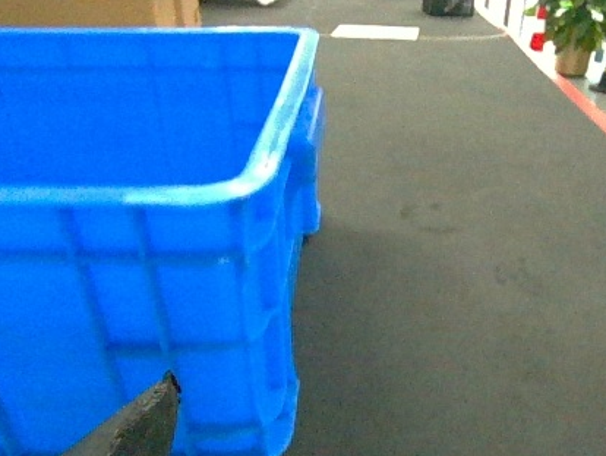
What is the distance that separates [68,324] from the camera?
0.866 ft

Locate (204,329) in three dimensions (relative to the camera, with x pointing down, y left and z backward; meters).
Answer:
(0.045, 0.044, -0.264)

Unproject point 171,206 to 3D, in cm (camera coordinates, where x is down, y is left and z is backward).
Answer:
(-0.8, 4.8, -22.4)

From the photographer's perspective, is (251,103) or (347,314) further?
(251,103)

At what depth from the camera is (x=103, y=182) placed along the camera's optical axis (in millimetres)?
576

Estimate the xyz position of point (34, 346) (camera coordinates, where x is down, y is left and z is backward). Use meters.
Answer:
(0.054, 0.121, -0.272)

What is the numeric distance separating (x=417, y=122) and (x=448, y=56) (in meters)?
0.459

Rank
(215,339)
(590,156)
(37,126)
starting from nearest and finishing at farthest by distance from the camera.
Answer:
(215,339) → (37,126) → (590,156)

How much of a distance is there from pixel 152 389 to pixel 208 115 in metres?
0.459

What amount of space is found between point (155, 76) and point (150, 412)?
0.473 metres

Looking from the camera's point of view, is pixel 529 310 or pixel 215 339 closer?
pixel 215 339

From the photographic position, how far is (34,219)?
239mm

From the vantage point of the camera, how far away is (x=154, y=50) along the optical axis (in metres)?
0.516

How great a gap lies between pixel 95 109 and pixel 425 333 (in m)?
0.351

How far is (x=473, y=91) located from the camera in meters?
1.005

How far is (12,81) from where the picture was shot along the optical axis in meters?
0.541

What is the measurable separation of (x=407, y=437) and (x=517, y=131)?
61.2 centimetres

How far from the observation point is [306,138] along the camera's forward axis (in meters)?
0.335

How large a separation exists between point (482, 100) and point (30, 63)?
0.677 m

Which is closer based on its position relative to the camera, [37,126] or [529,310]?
[529,310]

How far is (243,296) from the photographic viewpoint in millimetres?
257

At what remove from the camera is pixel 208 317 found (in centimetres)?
26.0

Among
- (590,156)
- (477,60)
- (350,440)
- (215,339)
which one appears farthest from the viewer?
(477,60)
